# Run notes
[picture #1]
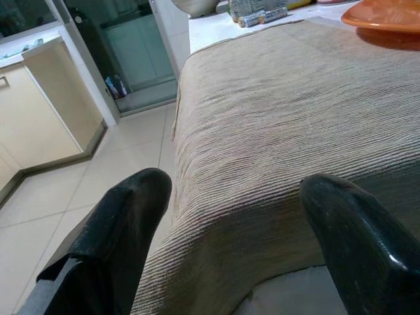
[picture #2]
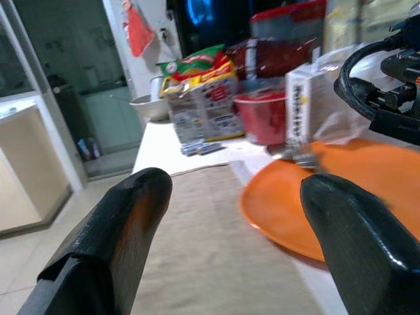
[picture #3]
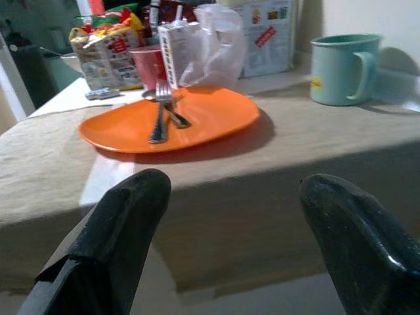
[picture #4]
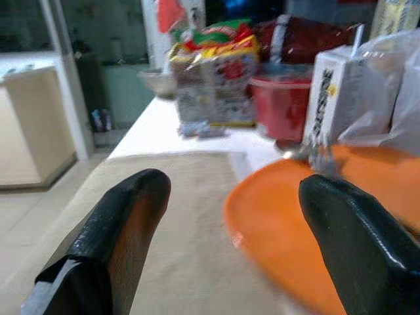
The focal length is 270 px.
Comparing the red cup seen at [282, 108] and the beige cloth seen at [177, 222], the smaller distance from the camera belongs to the beige cloth.
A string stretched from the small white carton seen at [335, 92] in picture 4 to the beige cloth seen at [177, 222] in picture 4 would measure 8.6 in.
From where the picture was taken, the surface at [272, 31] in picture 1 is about 14.3 in away.
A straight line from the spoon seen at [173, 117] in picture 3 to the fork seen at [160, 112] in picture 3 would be 0.8 in long.
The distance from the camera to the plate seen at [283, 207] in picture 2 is 11.4 in.
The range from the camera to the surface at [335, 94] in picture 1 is 7.0 in.
